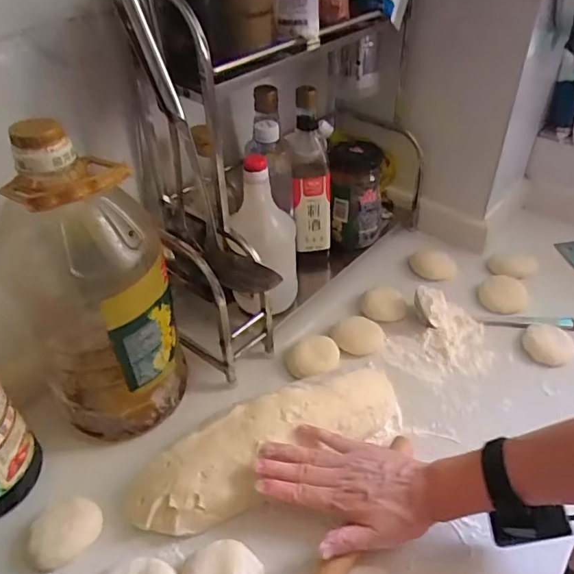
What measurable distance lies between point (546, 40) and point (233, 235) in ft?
1.894

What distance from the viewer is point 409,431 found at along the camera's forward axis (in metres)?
0.596

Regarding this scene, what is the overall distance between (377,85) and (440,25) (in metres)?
0.117

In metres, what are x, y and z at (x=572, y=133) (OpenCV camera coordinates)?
(0.499, -0.268, 0.868)

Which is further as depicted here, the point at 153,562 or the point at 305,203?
the point at 305,203

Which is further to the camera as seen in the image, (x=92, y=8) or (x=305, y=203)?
(x=305, y=203)

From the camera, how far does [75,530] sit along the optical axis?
50.1cm

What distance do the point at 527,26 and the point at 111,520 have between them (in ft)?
2.713

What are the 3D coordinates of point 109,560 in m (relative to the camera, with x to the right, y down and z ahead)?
(-0.175, 0.271, 0.509)

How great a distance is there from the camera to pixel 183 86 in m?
0.534

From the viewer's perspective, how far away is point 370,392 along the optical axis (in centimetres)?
59.6

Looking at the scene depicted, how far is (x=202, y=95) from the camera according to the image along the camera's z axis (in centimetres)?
51.5

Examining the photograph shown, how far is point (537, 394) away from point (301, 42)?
517mm

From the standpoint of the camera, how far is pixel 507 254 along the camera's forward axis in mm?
852

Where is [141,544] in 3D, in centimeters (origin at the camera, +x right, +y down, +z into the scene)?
(-14.7, 26.2, 52.0)

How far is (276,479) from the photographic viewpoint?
0.505 meters

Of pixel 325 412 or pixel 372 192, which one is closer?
pixel 325 412

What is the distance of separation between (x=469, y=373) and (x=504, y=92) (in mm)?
489

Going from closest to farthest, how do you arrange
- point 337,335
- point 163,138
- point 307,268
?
point 163,138
point 337,335
point 307,268

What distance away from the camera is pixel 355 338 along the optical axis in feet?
2.301

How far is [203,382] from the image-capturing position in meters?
0.674

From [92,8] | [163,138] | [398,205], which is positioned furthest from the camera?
[398,205]

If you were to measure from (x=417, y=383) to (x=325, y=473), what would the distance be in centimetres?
20.7
